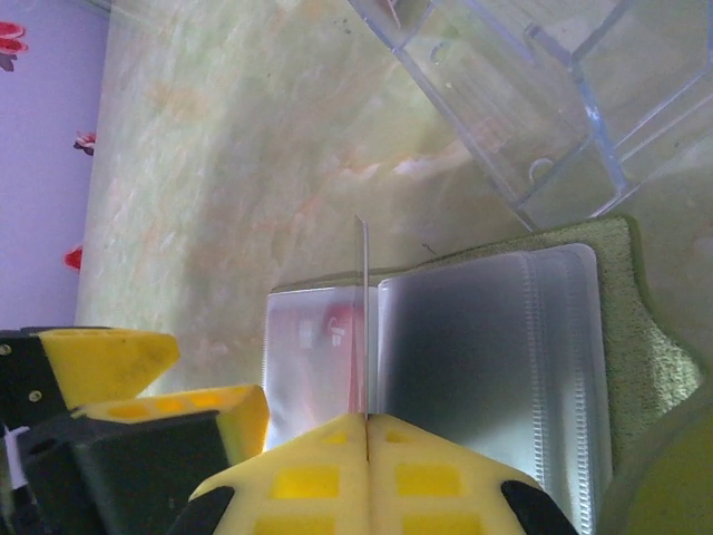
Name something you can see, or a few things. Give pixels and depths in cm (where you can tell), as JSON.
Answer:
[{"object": "card holder", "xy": [501, 346], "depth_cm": 10.9}, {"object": "clear plastic compartment box", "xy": [535, 100]}]

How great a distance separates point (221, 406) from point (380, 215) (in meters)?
0.09

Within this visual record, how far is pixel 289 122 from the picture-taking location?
0.22 metres

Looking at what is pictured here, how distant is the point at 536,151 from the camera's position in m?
0.12

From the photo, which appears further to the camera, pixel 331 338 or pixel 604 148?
pixel 331 338

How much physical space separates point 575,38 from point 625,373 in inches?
3.47

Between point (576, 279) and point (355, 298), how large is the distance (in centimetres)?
7.8

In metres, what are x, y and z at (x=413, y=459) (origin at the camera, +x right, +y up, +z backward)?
(0.009, -0.032, -0.071)

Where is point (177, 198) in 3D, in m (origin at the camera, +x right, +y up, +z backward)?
(-0.134, 0.051, -0.319)

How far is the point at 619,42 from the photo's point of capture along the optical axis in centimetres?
10.8

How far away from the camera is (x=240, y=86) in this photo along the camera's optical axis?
0.27 meters

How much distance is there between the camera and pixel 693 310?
9.1 centimetres

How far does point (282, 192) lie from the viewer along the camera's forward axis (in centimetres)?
21.5

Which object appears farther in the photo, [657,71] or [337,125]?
[337,125]

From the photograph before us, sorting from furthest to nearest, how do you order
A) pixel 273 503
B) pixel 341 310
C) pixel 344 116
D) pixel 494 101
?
1. pixel 344 116
2. pixel 341 310
3. pixel 494 101
4. pixel 273 503

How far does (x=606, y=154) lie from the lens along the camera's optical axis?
4.21 inches

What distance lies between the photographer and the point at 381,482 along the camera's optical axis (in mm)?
65
